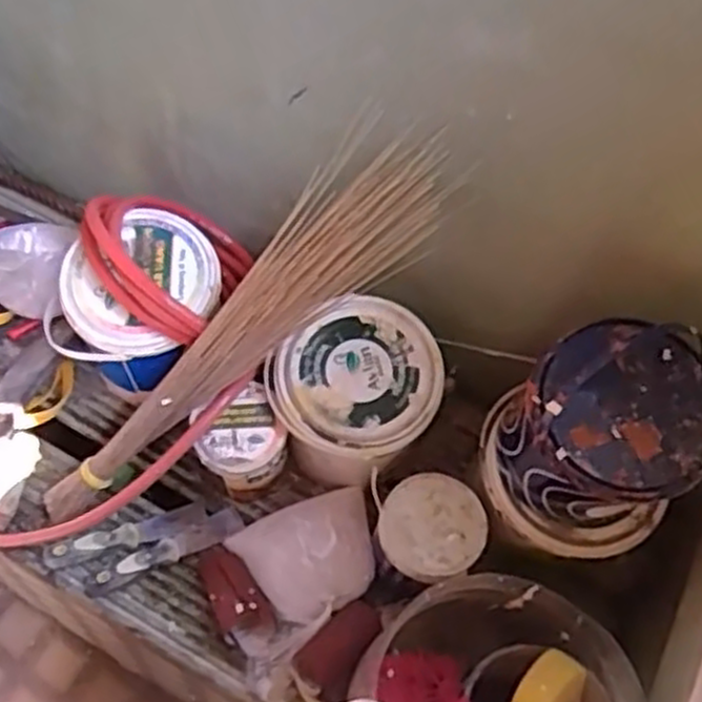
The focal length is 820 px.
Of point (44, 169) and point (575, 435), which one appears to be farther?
point (44, 169)

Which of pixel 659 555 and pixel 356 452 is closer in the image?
pixel 356 452

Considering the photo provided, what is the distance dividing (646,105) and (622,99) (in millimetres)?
19

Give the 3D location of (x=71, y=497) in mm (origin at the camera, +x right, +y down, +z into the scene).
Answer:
(-337, 177, 964)

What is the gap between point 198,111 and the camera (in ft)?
3.355

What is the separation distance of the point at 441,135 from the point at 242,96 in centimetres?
24.8

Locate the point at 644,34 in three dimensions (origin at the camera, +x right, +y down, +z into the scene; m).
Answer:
(0.218, -0.237, 0.644)

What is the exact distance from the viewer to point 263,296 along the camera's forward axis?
0.836 metres

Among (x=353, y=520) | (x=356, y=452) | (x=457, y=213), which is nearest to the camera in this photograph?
(x=457, y=213)

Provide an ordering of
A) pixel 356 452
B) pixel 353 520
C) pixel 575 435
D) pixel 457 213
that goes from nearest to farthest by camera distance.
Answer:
pixel 575 435 < pixel 457 213 < pixel 356 452 < pixel 353 520

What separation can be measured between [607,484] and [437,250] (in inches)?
10.63

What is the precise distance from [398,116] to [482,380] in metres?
0.439

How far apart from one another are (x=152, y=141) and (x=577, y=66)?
0.599 meters

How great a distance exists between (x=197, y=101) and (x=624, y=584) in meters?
0.792

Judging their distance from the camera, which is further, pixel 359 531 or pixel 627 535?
pixel 359 531

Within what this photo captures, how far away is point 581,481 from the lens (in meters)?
0.713

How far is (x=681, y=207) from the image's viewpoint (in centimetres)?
74.6

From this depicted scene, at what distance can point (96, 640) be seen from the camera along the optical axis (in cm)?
144.6

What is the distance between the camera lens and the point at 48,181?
119.2 cm

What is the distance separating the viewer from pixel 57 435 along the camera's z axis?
105.5 cm

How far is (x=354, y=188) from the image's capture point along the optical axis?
2.597ft

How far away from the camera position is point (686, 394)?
724 mm

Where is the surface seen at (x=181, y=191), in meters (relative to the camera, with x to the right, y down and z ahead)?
(-0.236, -0.221, 1.123)
